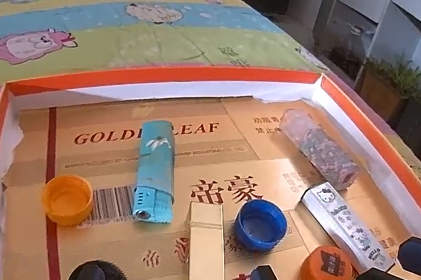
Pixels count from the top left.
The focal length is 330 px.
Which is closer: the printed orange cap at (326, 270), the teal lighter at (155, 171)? printed orange cap
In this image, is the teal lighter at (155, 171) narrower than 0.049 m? Yep
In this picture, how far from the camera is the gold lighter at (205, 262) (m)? 0.157
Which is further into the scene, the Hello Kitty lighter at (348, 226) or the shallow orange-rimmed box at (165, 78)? shallow orange-rimmed box
